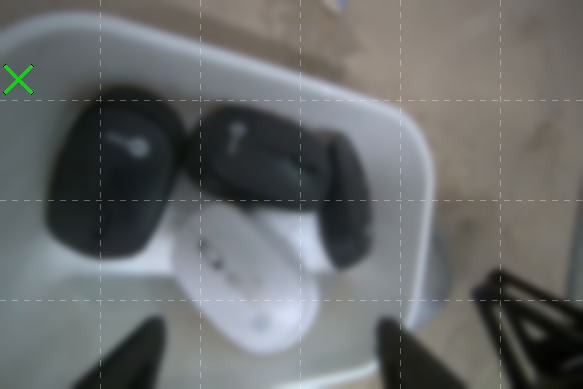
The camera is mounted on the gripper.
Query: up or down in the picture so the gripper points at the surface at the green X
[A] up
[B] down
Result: [A] up
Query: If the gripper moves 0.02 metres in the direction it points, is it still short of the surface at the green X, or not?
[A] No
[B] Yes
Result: [B] Yes
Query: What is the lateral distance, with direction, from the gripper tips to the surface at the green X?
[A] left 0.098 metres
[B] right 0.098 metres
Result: [A] left 0.098 metres
